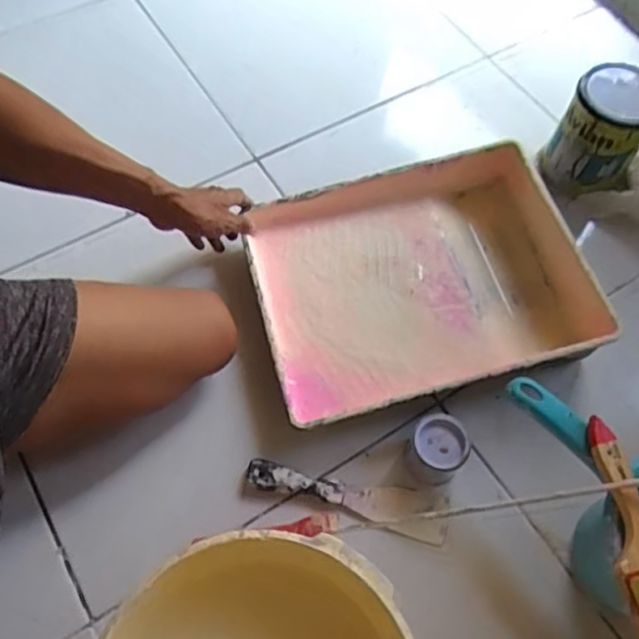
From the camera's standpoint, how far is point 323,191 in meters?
0.732

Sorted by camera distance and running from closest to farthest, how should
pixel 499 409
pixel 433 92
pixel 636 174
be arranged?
pixel 499 409 < pixel 636 174 < pixel 433 92

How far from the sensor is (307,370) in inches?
26.60

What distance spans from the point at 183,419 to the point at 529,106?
714 mm

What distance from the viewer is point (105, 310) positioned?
550mm

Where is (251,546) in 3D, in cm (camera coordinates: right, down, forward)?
(-5.4, 18.0, 48.9)

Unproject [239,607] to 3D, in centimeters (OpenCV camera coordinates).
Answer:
(-6.1, 21.9, 47.0)

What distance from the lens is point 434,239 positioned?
29.98 inches

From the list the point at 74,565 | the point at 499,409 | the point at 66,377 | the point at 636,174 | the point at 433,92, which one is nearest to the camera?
the point at 66,377

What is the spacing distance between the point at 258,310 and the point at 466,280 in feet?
0.848

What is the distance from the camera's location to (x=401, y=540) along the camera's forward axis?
0.619m

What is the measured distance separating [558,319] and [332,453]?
0.313m

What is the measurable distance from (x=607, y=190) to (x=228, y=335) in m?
0.547

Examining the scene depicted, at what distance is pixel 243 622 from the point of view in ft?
1.519

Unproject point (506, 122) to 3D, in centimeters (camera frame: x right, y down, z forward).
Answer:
(30.6, -32.2, 100.5)

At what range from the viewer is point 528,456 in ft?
2.137

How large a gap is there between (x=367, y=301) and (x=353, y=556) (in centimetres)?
35.4

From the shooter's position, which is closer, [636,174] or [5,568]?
[5,568]

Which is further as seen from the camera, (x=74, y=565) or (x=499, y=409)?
(x=499, y=409)

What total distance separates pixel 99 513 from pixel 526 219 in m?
0.588

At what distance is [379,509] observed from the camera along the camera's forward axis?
2.047 ft

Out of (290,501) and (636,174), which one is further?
(636,174)

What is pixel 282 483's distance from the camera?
625 mm
